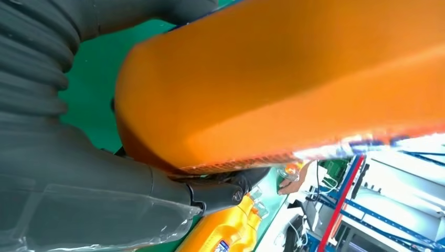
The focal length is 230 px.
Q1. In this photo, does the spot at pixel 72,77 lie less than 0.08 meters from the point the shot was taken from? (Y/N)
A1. N.

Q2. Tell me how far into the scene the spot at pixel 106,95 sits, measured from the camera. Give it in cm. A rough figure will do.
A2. 22

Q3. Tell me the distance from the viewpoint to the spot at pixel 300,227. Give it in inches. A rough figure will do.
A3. 44

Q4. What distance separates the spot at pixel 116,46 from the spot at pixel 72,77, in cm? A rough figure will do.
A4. 5

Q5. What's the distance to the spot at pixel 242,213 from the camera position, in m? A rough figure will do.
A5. 0.41

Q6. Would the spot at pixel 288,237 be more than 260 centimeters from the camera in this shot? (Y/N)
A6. N.

